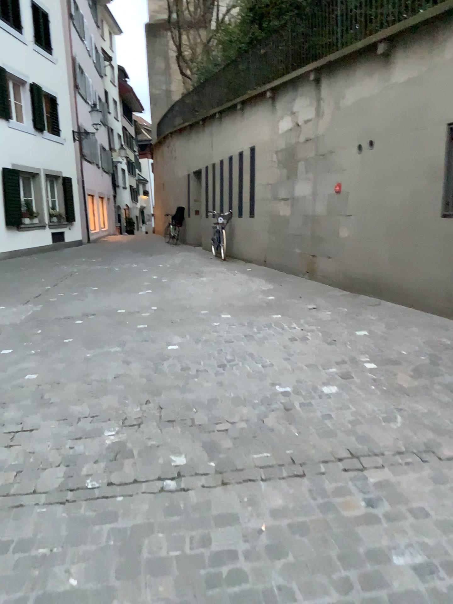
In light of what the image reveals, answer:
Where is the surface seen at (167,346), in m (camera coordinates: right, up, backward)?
(-0.53, -0.47, -4.56)

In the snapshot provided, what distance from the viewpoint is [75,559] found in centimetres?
183

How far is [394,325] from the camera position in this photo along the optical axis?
4.92 metres

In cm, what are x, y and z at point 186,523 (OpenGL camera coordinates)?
(-16, -92, -200)

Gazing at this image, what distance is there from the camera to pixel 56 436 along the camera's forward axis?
2.87m

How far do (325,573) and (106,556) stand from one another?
79 centimetres

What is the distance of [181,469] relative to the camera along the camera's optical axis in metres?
2.42

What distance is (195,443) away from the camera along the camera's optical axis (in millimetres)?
2684

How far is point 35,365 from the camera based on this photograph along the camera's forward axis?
420cm

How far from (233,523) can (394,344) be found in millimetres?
2740

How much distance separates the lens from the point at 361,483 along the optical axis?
7.22 feet

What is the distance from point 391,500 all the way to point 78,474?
1.46 metres

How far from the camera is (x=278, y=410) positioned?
120 inches

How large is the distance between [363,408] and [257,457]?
2.79ft

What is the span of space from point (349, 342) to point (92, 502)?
9.29 feet

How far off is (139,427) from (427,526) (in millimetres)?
1640

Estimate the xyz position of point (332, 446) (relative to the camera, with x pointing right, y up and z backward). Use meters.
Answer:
(0.55, -0.77, -2.57)

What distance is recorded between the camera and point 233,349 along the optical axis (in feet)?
14.4
